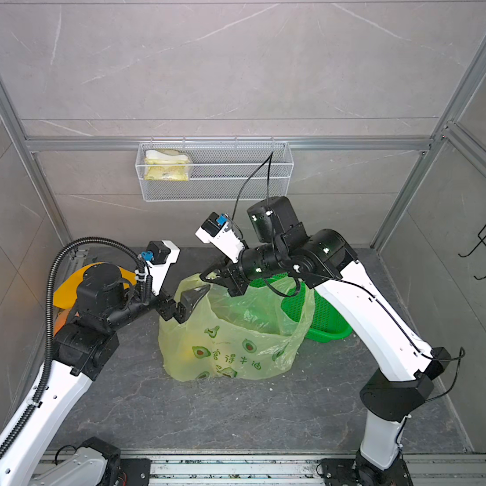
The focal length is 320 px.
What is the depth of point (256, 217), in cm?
51.3
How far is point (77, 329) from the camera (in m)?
0.496
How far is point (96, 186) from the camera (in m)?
1.063
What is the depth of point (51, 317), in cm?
46.2
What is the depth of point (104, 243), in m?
0.480
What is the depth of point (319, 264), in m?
0.455
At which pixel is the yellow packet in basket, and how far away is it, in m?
(158, 168), 0.882 m
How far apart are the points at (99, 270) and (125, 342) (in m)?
0.544
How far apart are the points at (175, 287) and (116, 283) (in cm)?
24.1
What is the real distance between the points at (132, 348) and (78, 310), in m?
0.507
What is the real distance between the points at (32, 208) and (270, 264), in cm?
81.5
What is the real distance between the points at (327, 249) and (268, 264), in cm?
10.7
